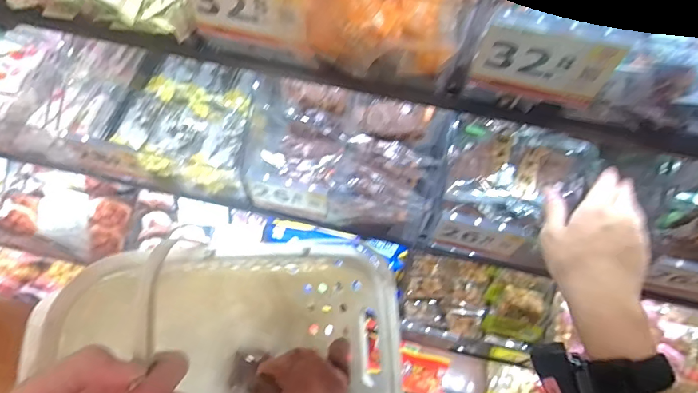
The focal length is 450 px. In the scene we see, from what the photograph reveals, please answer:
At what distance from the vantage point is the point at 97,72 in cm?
63.0

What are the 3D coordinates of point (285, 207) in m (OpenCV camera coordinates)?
(-0.075, 0.013, 0.524)

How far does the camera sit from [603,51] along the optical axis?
11.72 inches

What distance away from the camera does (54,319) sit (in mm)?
304

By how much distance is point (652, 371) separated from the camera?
0.328 metres

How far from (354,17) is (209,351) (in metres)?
0.451

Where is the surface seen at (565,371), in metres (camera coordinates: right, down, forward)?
(0.182, 0.148, 0.375)

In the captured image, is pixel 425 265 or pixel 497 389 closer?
pixel 425 265

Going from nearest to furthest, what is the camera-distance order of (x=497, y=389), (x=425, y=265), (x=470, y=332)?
(x=470, y=332) < (x=425, y=265) < (x=497, y=389)

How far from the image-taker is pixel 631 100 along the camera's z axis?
0.330 meters

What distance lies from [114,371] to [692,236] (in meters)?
0.534

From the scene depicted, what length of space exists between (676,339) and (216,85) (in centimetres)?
75.6

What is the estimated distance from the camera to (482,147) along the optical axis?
1.742 ft

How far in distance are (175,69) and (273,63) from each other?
340 millimetres

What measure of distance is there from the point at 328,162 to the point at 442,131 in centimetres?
14.9

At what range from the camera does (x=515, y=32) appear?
0.299 m

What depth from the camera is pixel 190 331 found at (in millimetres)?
561

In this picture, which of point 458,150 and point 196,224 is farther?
point 196,224

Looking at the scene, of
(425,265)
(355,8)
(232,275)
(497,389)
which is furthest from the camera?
(497,389)

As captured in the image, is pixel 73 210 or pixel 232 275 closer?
pixel 232 275

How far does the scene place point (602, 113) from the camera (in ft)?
1.145

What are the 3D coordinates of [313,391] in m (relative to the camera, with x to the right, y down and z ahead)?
(-0.042, 0.231, 0.530)

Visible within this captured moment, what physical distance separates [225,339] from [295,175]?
248 mm
